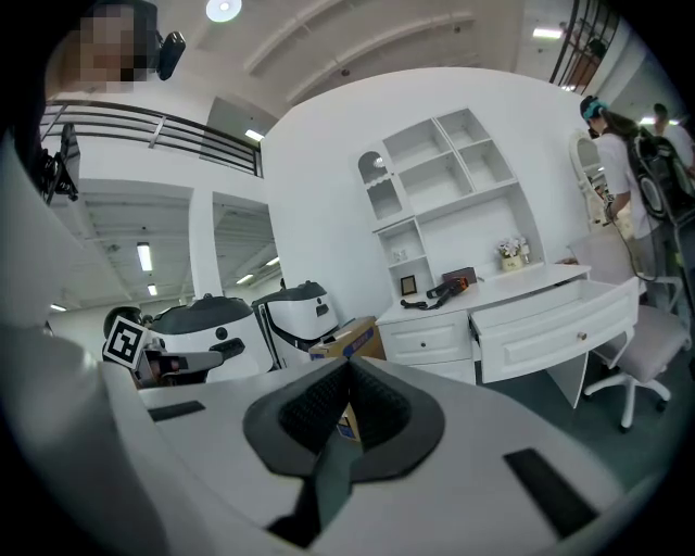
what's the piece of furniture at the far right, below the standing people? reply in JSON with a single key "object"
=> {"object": "swivel chair"}
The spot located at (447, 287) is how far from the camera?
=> roughly 0.752 meters
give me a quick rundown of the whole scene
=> Fisheye wrist view of a bright indoor space with white walls and a railed upper level. A white desk with built-in shelves has one drawer pulled out, with a chair next to it and people standing on the right. Large white and black machines and a cardboard box are on the left side of the desk.
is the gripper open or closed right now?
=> The jaws look closed or nearly so, with their tips meeting at the far end.
